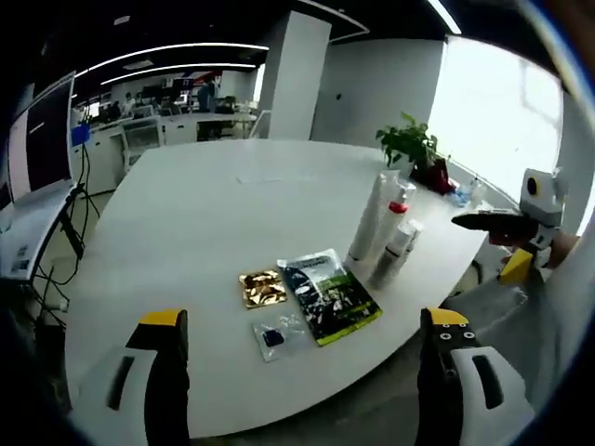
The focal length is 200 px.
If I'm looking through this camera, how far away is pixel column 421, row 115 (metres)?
The depth is 1.93m.

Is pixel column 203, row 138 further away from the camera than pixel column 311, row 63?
yes

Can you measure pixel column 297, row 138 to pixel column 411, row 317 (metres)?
Estimated: 3.14m.

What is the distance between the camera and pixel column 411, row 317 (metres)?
0.26m.

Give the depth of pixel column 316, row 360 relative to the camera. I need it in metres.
About 0.20m.

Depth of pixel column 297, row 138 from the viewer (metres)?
It's roughly 3.00m from the lens.

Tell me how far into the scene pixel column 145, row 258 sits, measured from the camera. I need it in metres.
About 0.27m.

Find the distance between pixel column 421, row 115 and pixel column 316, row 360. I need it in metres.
Straight line: 2.80m.

